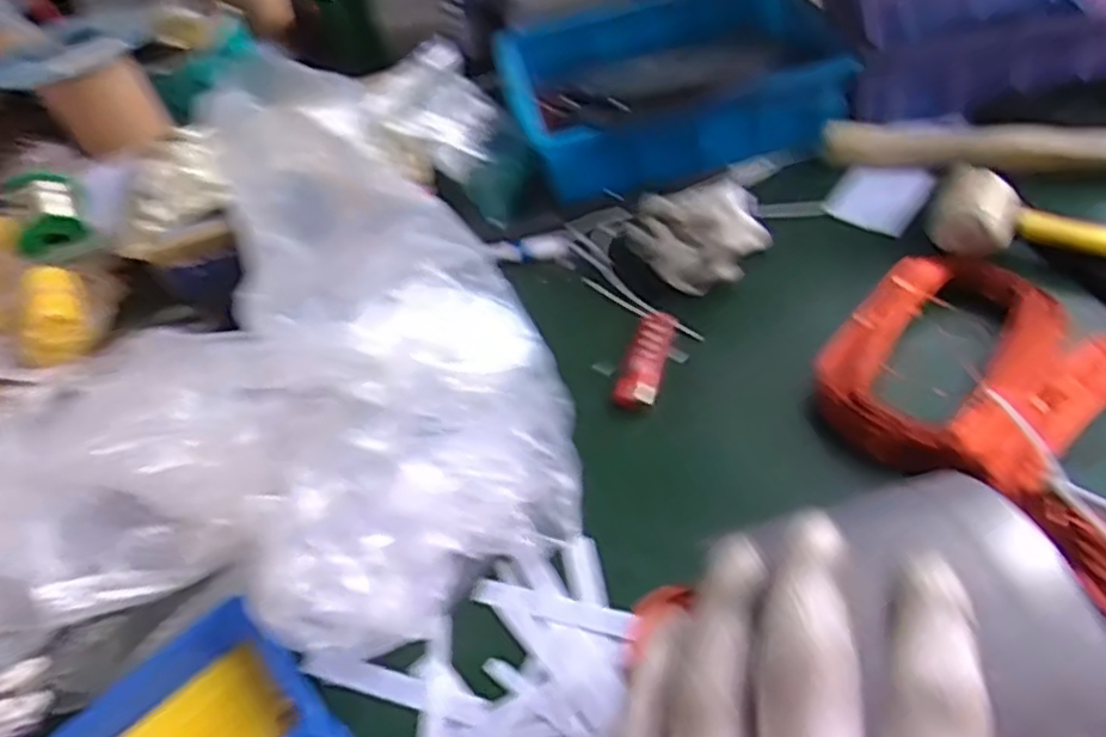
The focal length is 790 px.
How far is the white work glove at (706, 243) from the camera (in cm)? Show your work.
Opposite edges: (630, 250), (754, 198)
Actual size ≈ 10.7 cm
Size in the image = √((754 − 630)² + (250 − 198)²) = 134 px
Depth = focal length × actual size / size in the image = 790 × 10.7 / 134 = 63.1 cm
